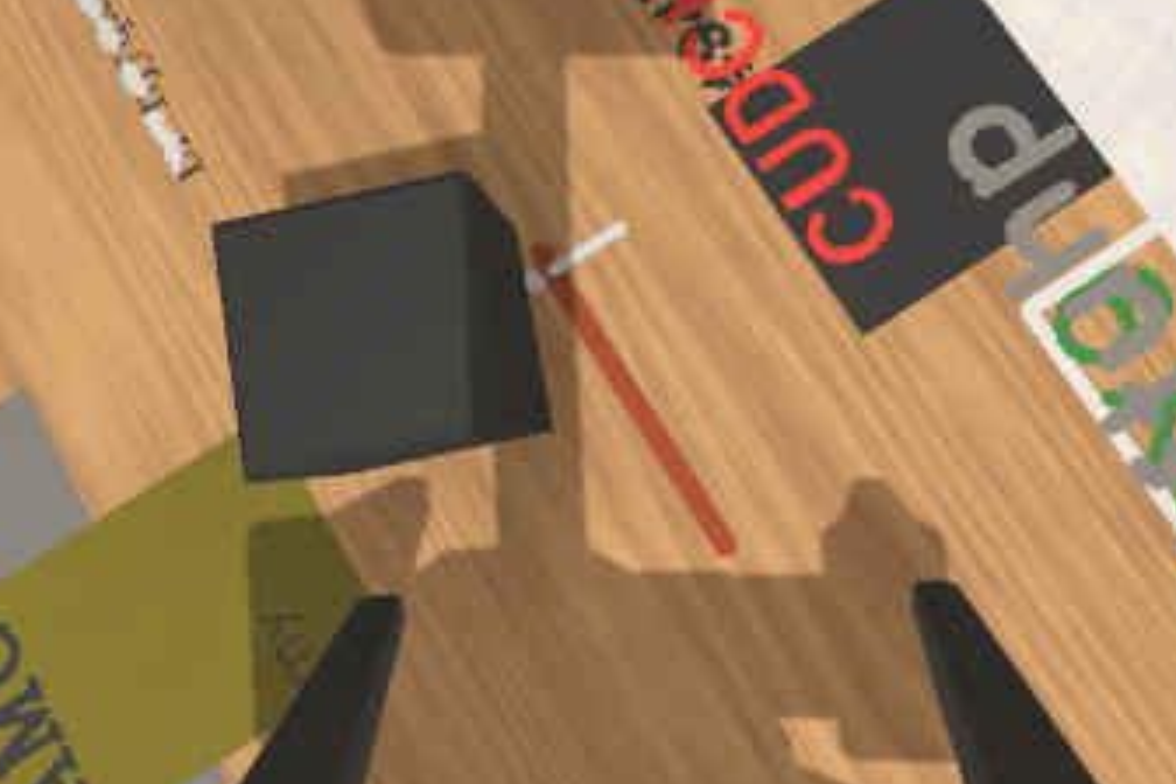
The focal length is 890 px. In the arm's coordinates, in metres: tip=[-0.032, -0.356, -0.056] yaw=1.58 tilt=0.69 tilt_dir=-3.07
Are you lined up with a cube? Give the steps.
Cube: at (376, 330)
Going straight down, the gripper lands at: (667, 573)
Gap right in the picture ≈ -0.039 m
Gap up in the picture ≈ 0.039 m
Picture right, in the arm's axes = (cos(yaw), sin(yaw)) = (cos(1.58), sin(1.58)) = (-0.009, 1.000)
Picture up, in the arm's axes = (-sin(yaw), cos(yaw)) = (-1.000, -0.009)
Move = gap right · picture right + gap up · picture up = -0.039 · (-0.009, 1.000) + 0.039 · (-1.000, -0.009) = (-0.039, -0.039) m
Target = tip + move = (-0.032, -0.356) + (-0.039, -0.039) = (-0.071, -0.395) m
Length of the move = √((-0.039)² + (-0.039)²) = 0.055 m
Lined up (within 0.02 m)? 0.055 ≥ 0.02, so no
